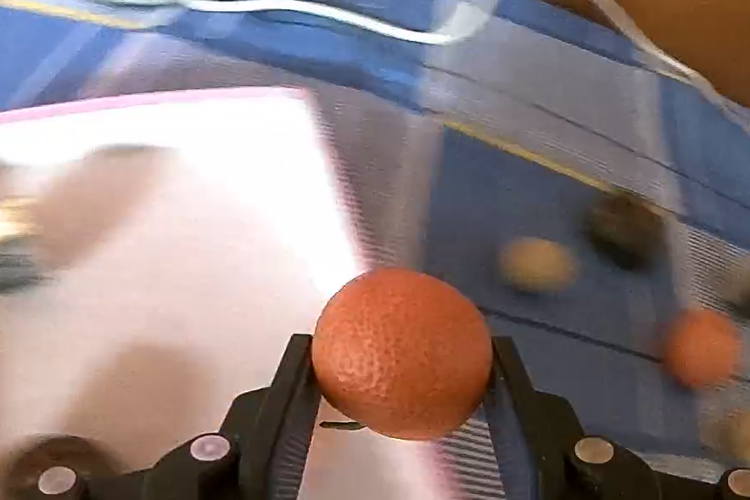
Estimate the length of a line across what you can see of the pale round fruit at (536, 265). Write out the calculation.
True size ≈ 2.3 cm
Edges: (534, 292), (539, 239)
Size in pixels = √((539 − 534)² + (292 − 239)²) = 53 px
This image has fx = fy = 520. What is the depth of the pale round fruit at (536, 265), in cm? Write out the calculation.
Depth = focal length × true size ÷ size in pixels = 520 × 2.3 ÷ 53 = 22.6 cm
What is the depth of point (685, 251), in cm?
28.7
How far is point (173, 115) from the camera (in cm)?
20.7
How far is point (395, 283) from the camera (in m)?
0.104
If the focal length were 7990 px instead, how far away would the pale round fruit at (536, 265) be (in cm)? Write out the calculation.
Depth = focal length × true size ÷ size in pixels = 7990 × 2.3 ÷ 53 = 346.7 cm
